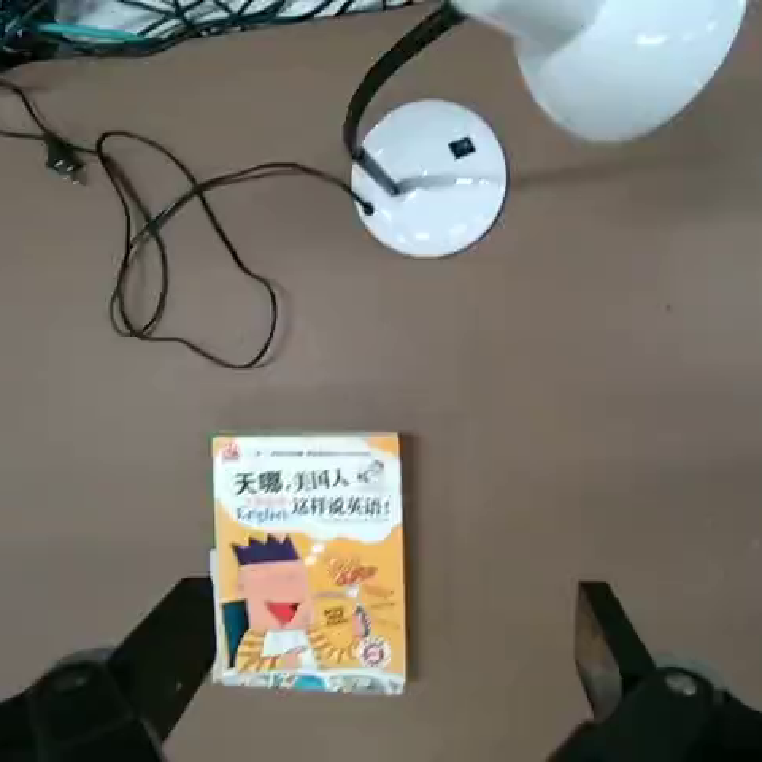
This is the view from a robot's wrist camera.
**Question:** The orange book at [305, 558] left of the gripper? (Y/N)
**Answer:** Y.

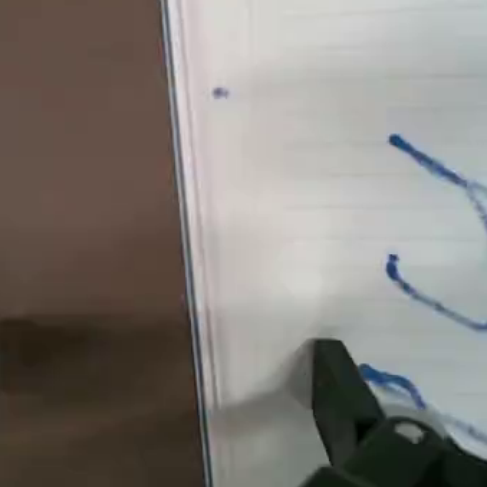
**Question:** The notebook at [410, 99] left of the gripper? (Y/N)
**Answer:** N.

